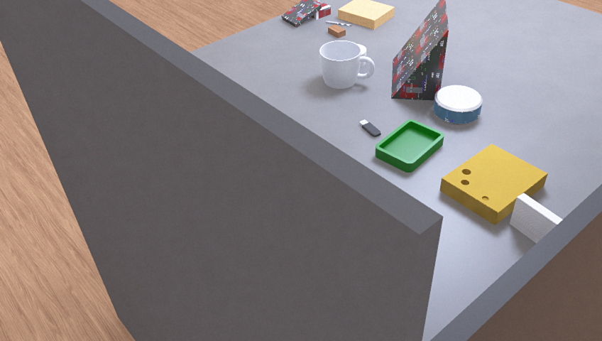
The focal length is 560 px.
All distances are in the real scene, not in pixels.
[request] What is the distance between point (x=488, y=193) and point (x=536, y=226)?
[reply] 8.6 centimetres
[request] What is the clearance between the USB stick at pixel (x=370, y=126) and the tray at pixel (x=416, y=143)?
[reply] 2.3 centimetres
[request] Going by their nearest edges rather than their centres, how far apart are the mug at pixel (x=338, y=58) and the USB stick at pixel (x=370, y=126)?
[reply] 11.7 centimetres
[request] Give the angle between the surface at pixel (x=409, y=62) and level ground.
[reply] 59 degrees
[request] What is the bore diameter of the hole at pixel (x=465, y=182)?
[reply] 1.3 centimetres
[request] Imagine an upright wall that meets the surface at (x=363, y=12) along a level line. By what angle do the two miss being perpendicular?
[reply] 1 degree
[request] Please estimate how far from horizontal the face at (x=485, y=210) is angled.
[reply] 89 degrees
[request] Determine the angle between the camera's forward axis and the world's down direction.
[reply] 50 degrees
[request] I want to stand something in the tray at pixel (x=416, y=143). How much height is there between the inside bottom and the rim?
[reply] 1.4 centimetres
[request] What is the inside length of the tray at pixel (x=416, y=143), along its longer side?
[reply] 9.6 centimetres
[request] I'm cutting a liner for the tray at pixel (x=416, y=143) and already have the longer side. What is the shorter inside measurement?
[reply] 6.4 centimetres
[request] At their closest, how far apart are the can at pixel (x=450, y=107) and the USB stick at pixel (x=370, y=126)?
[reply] 11.5 centimetres
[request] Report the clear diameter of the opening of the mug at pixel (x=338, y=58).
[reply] 7.9 centimetres
